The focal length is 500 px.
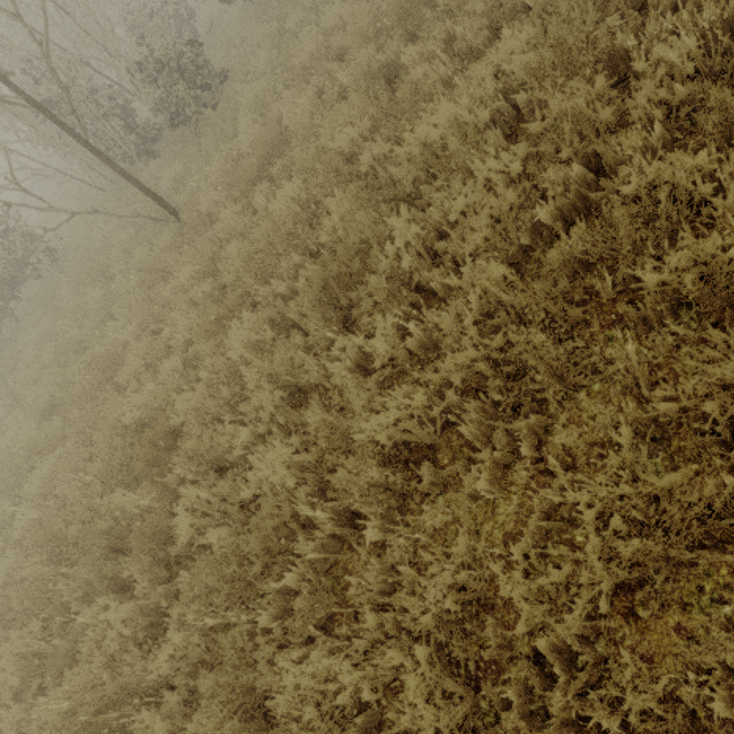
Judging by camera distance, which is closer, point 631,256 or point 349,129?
point 631,256

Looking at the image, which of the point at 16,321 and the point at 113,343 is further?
the point at 16,321

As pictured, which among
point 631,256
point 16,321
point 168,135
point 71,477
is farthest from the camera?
point 16,321

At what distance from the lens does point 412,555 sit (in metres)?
3.49

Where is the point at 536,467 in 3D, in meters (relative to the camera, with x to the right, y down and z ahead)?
(1.11, 0.65, 3.17)

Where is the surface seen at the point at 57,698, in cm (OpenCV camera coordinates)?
(-275, 298, 481)

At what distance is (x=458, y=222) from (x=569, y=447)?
8.45 feet

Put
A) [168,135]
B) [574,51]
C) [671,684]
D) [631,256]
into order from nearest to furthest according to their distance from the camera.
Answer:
[671,684] → [631,256] → [574,51] → [168,135]

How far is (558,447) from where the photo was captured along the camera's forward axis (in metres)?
3.07

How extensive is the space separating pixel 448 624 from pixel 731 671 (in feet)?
4.62

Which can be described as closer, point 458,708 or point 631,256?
point 458,708

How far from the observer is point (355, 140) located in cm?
626

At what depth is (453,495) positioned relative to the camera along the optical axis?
3.24 meters

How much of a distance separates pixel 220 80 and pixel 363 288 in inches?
422

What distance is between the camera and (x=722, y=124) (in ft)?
9.95

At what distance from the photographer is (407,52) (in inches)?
256

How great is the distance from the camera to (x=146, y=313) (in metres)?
8.48

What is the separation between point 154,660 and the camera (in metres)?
4.22

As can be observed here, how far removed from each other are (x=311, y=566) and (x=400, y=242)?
8.95 ft

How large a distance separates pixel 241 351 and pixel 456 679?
385 cm

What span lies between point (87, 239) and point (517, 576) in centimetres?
1610

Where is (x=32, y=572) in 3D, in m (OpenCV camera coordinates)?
(-3.86, 2.40, 6.28)

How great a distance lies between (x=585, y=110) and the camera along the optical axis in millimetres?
3571
